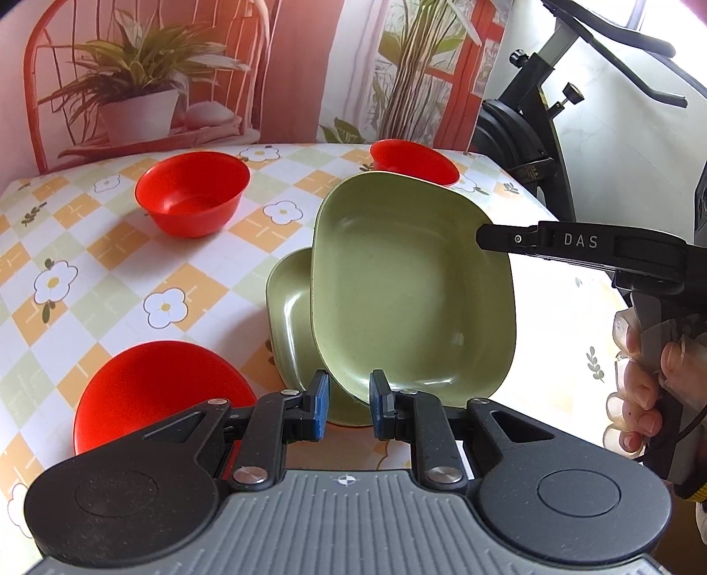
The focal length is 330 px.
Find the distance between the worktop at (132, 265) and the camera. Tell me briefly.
Somewhere near 10.6 in.
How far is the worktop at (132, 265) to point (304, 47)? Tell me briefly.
Somewhere around 17.8 in.
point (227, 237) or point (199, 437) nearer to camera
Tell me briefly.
Point (199, 437), by the look of it.
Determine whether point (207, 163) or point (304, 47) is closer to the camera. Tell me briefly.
I'd say point (207, 163).
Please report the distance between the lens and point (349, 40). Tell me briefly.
18.0 in or so.
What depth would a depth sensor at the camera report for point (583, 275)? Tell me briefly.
16.0 in.
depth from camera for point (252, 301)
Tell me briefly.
Approximately 10.7 in.
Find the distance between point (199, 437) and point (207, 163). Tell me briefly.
13.0 in
